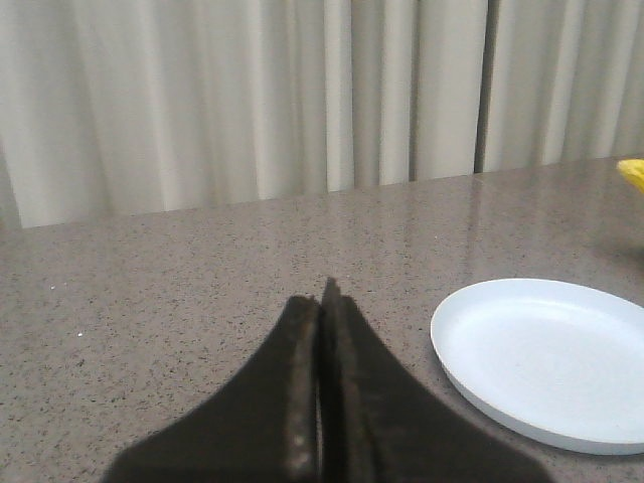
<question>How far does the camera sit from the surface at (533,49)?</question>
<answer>Approximately 77.8 cm.</answer>
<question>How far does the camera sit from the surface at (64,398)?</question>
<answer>Approximately 35.2 cm.</answer>
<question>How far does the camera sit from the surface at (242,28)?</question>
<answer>Approximately 64.9 cm.</answer>
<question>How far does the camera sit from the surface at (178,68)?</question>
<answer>Approximately 64.3 cm.</answer>
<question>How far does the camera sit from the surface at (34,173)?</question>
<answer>Approximately 63.2 cm.</answer>
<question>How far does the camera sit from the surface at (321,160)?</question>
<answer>Approximately 75.0 cm.</answer>
